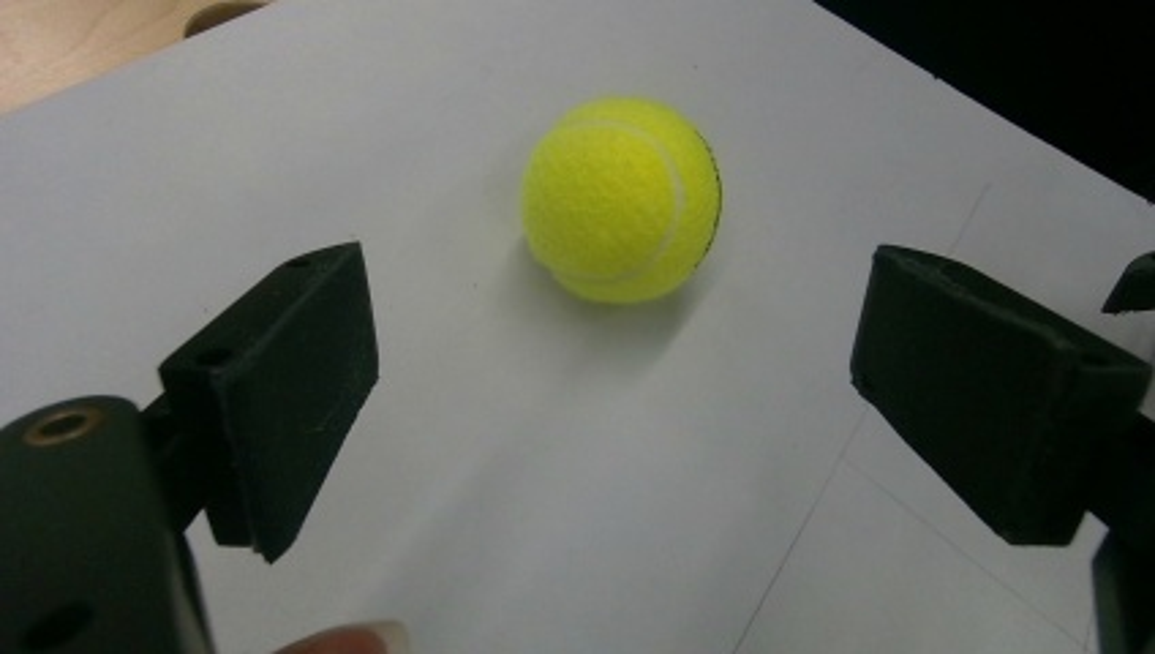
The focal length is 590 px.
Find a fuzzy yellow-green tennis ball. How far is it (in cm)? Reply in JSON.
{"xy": [619, 183], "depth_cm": 16.8}
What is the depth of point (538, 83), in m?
0.268
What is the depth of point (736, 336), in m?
0.221
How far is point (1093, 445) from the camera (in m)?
0.067
